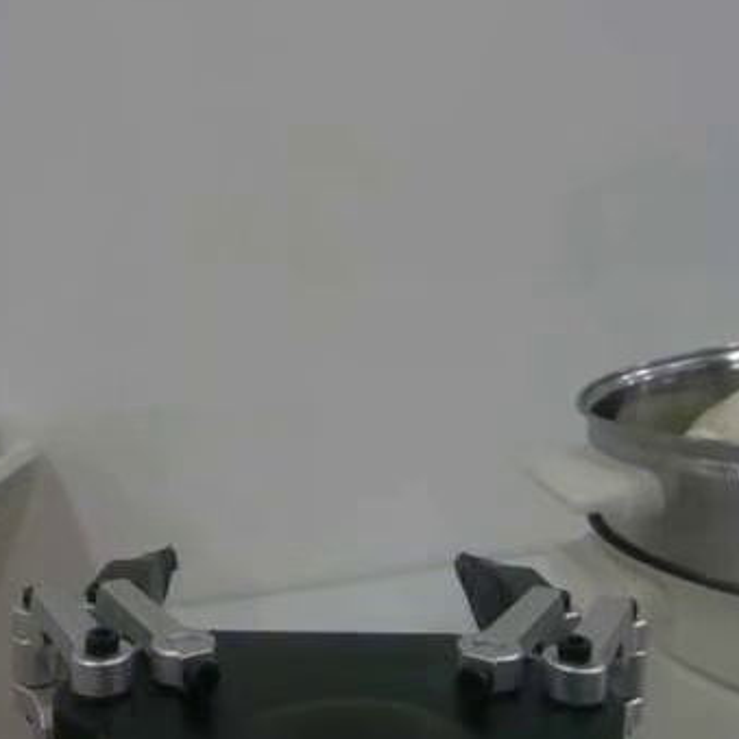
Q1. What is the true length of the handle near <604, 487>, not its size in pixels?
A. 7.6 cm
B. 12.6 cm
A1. A

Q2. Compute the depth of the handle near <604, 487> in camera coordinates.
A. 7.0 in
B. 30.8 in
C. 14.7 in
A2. C

